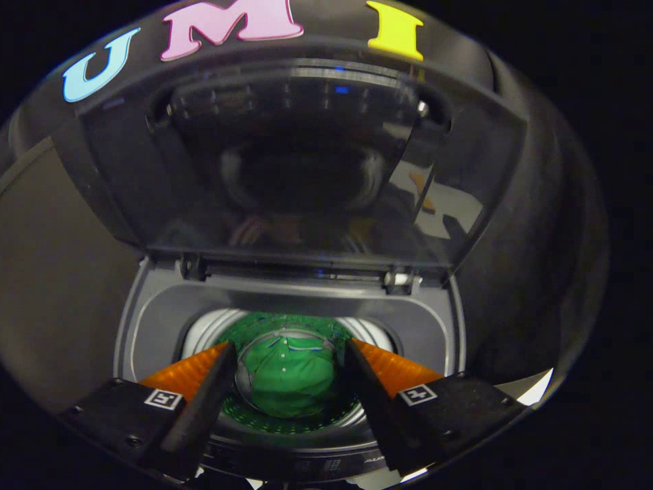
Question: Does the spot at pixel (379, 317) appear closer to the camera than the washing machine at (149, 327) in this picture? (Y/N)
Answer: N.

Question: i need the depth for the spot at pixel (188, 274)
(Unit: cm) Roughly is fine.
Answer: 19 cm.

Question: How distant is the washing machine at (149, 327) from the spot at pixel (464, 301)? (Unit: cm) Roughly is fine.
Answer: 33 cm.

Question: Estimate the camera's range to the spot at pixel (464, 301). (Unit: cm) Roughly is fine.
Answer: 20 cm.

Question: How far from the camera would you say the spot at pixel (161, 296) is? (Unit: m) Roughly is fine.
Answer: 0.18 m.

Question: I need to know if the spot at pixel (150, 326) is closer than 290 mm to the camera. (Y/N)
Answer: Y.

